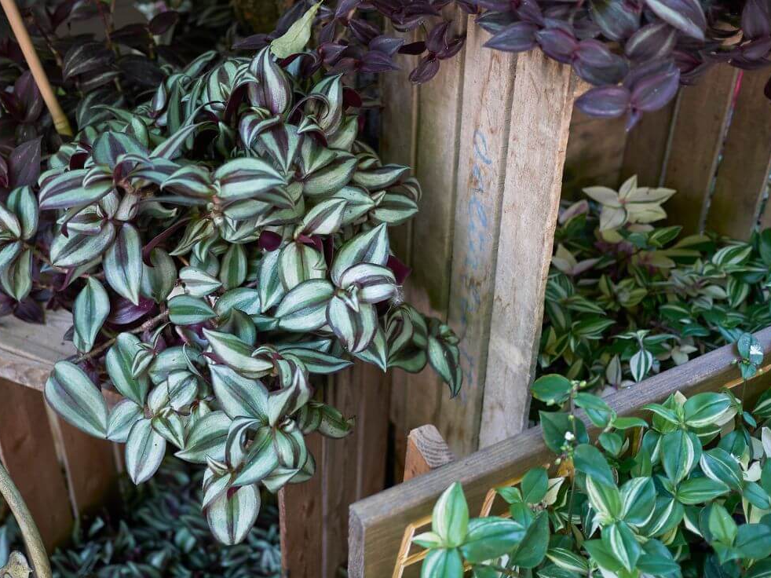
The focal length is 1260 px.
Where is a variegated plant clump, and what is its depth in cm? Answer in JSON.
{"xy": [221, 275], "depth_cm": 87.7}
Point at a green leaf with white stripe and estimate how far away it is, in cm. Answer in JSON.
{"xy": [125, 264], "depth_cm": 82.4}
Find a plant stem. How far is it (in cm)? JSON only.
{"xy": [114, 339], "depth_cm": 88.3}
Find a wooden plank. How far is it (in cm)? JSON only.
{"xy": [398, 152], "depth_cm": 98.9}
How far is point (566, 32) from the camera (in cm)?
74.8
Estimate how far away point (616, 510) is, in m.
0.752
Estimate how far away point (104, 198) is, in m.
0.815
